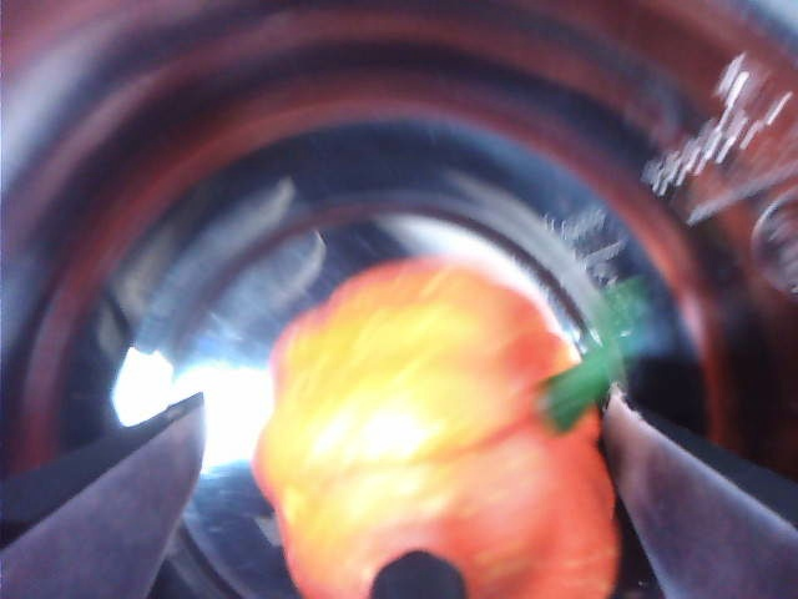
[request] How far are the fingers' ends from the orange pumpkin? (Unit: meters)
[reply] Around 0.038m
